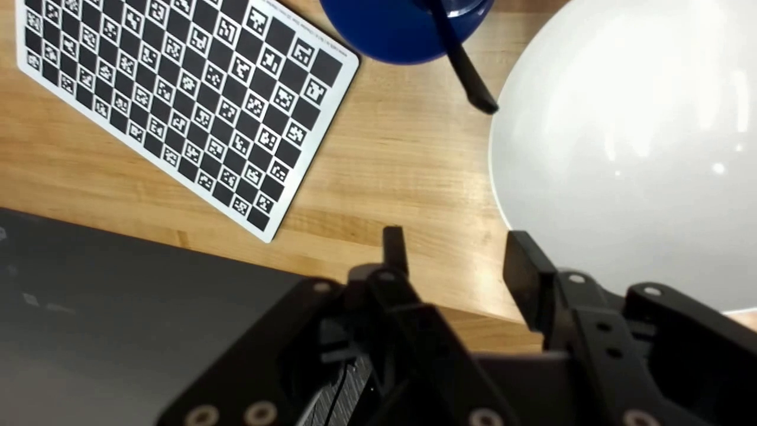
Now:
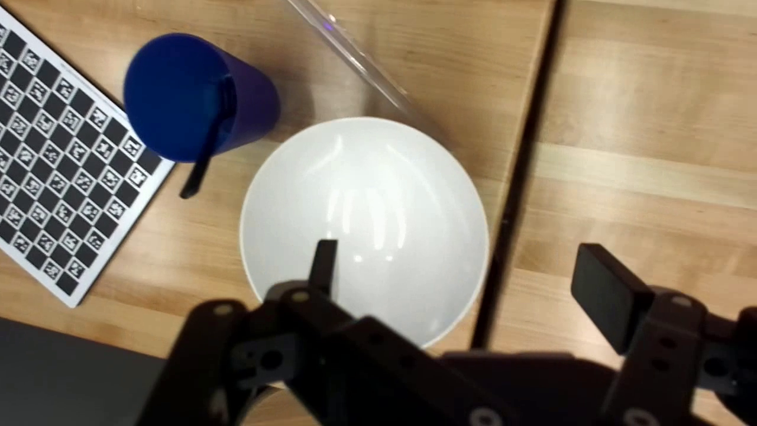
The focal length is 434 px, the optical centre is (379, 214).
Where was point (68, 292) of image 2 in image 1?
[261, 227]
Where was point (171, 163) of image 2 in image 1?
[356, 66]
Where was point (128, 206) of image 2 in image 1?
[308, 128]
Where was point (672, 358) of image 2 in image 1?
on the gripper
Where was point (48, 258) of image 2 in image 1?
[234, 194]
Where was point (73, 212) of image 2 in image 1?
[250, 141]
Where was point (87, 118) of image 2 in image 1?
[245, 24]
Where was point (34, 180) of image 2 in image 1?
[202, 111]
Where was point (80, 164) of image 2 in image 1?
[247, 85]
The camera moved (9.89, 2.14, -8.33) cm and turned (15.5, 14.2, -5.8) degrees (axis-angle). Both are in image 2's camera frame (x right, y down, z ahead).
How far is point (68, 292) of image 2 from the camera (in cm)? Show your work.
Same point in image 1: (261, 227)
Lens distortion: small
Without the rotation = (261, 227) rotated by (-15.5, -14.2, 5.8) degrees = (118, 337)
Disparity in x = 118 - 68 = 50 px
Pixels from centre = 118 - 379 = -261 px
Depth = (focal length * move right - pixels from centre * move ahead) / disparity = (434 * 9.89 - (-261) * (-8.33)) / 50 = (4292.26 - 2174.13) / 50 = 2118.13 / 50 = 42.4 cm
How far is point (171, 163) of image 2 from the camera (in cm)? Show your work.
Same point in image 1: (356, 66)
Lens distortion: small
Without the rotation = (356, 66) rotated by (-15.5, -14.2, 5.8) degrees = (258, 179)
Disparity in x = 258 - 171 = 87 px
Pixels from centre = 258 - 379 = -121 px
Depth = (focal length * move right - pixels from centre * move ahead) / disparity = (434 * 9.89 - (-121) * (-8.33)) / 87 = (4292.26 - 1007.93) / 87 = 3284.33 / 87 = 37.8 cm
